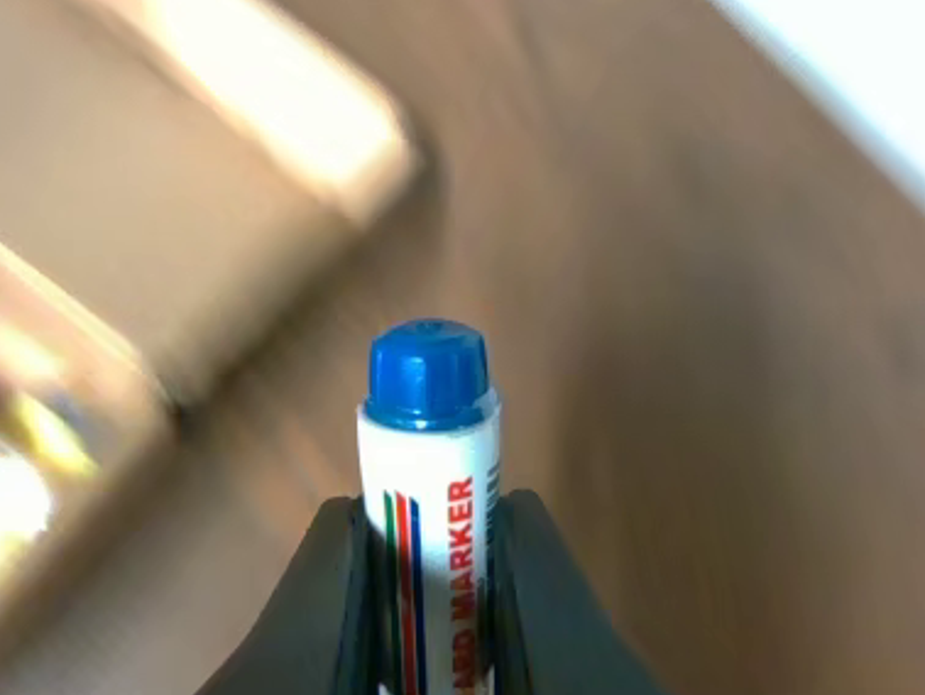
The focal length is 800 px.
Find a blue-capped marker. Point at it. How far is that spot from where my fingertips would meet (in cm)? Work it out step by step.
Where the fingertips would meet: at (446, 554), depth ≈ 9.5 cm
Blue-capped marker: at (431, 405), depth ≈ 7.4 cm
Ahead = object depth − fingertip depth = 7.4 − 9.5 = -2.1 cm
Right of the fingertips ≈ -0.1 cm
Down from the fingertips ≈ -2.2 cm
Straight-line distance = √(ahead² + right² + down²) = √((-2.1)² + (-0.1)² + (-2.2)²) = 3.0 cm
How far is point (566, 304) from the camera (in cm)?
33.7
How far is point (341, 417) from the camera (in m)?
0.295
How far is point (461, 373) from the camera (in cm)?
7.5
